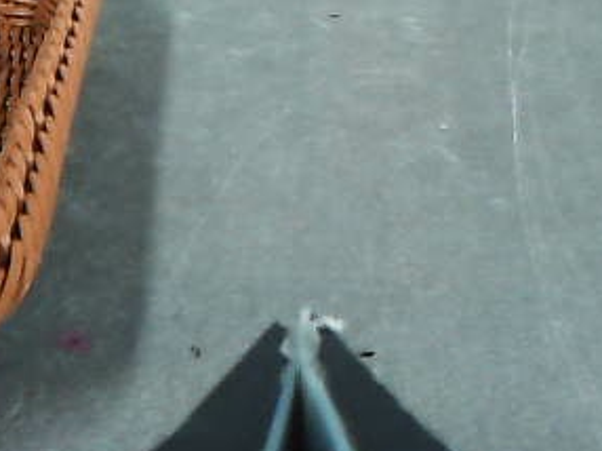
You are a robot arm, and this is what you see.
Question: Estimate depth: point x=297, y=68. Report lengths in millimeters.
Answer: 442 millimeters

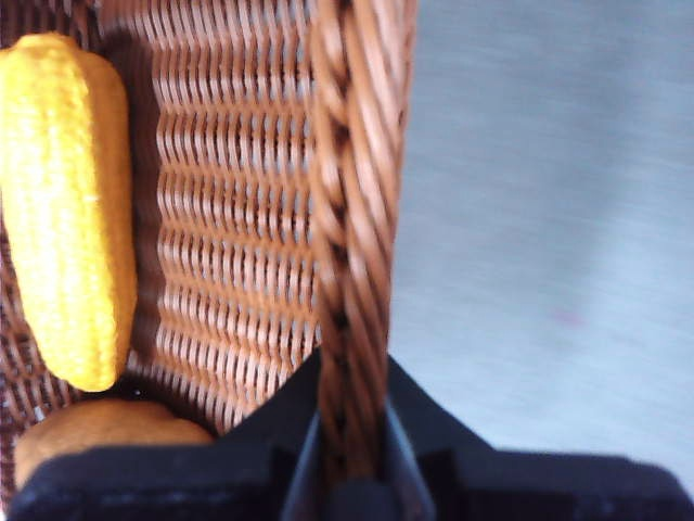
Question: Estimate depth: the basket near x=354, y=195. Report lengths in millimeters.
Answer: 89 millimeters

